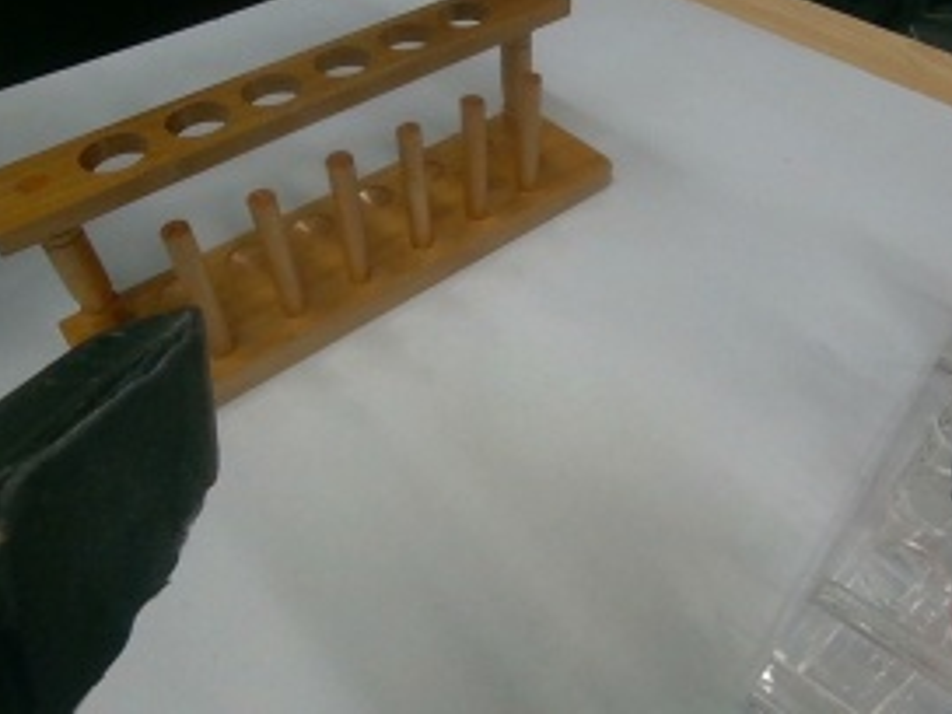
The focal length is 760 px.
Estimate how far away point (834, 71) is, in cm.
44.4
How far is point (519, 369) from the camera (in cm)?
29.5
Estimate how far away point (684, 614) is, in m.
0.23
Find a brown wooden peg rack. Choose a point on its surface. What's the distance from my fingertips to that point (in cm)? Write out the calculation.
Where the fingertips would meet: at (566, 338), depth ~ 11.2 cm
Brown wooden peg rack: at (341, 257), depth ~ 31.9 cm
Forward = object depth - fingertip depth = 31.9 - 11.2 = 20.7 cm
Right of the fingertips ~ -7.8 cm
Down from the fingertips ~ -2.2 cm
Straight-line distance = sqrt(forward**2 + right**2 + down**2) = sqrt(20.7**2 + (-7.8)**2 + (-2.2)**2) = 22.2 cm
